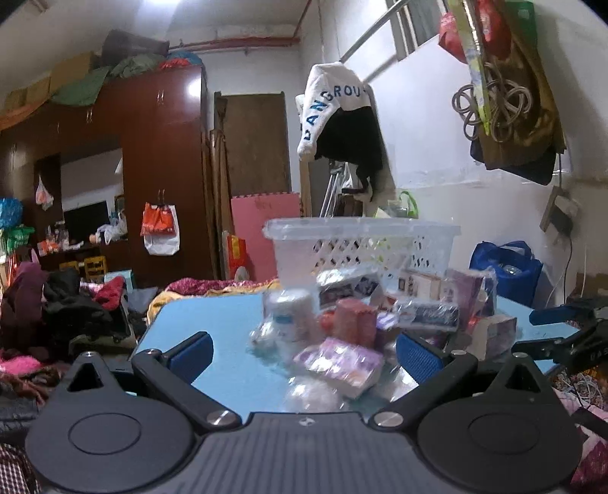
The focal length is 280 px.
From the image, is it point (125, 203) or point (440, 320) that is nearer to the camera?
point (440, 320)

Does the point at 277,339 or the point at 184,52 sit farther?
the point at 184,52

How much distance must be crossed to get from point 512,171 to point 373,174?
1048 millimetres

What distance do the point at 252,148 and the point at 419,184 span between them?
2.132 m

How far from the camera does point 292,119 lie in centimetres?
281.1

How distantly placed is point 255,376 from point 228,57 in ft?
11.426

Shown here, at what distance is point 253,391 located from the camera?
9.02 inches

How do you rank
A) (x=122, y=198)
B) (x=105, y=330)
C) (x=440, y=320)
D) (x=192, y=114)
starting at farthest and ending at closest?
(x=122, y=198)
(x=192, y=114)
(x=105, y=330)
(x=440, y=320)

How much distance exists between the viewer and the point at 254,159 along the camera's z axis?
281.5 cm

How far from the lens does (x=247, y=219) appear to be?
281.9cm

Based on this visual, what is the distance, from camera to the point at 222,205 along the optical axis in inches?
104.37

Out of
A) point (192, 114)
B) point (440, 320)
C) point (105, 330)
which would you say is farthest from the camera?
point (192, 114)

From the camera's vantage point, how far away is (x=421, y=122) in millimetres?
1065

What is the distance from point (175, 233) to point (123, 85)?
1607mm

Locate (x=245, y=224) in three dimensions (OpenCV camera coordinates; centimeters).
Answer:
(-59.3, -46.2, 282.1)

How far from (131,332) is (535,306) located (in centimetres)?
137.7

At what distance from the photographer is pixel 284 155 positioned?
2897mm

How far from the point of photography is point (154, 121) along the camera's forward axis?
2.022 metres

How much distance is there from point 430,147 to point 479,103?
60.7 cm

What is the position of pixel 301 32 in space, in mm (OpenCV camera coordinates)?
(-23, -2662, 2338)

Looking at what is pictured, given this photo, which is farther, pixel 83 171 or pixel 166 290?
pixel 83 171

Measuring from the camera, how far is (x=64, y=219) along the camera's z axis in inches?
85.57

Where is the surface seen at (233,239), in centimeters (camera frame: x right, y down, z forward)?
(-66.5, -28.7, 259.4)
